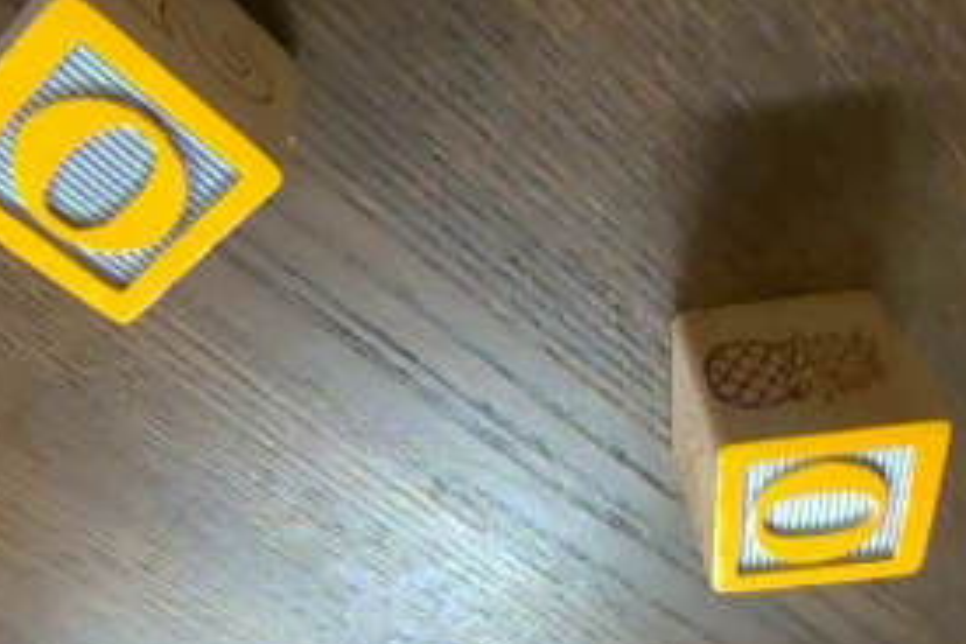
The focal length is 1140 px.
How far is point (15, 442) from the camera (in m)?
0.19
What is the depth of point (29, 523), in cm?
20.3
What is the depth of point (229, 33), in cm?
13.5
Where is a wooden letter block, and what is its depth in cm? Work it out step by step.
Location: (806, 397)
Opposite edges: (799, 297), (825, 583)
Size in pixels = √((825 - 799)² + (583 - 297)²) = 287 px
Actual size ≈ 4.1 cm
Depth = focal length × actual size / size in pixels = 1140 × 4.1 / 287 = 16.3 cm
